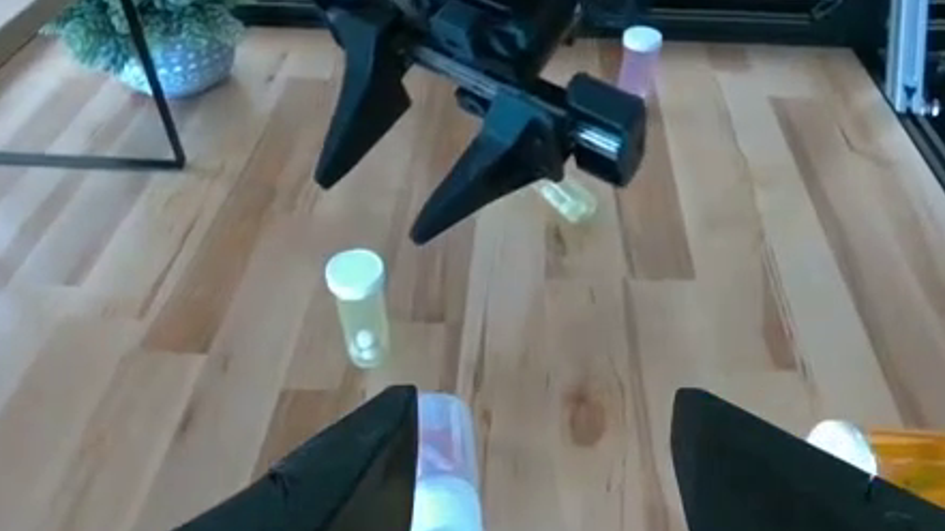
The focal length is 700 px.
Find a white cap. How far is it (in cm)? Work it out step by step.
Pixel: (354, 272)
Edges: (326, 275), (384, 275)
Size in the image = 384 - 326 = 58 px
Real size ≈ 2.7 cm
Depth = focal length * real size / size in the image = 700 * 2.7 / 58 = 32.6 cm
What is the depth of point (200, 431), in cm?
33.3
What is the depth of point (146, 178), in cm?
47.0
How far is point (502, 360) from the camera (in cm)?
36.5
